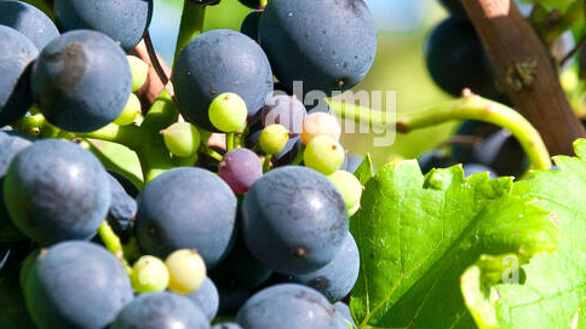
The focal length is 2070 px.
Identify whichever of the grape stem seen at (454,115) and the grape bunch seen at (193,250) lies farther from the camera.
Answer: The more distant is the grape stem.
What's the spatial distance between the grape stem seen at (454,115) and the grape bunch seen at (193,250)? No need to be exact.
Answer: They're about 0.07 m apart.
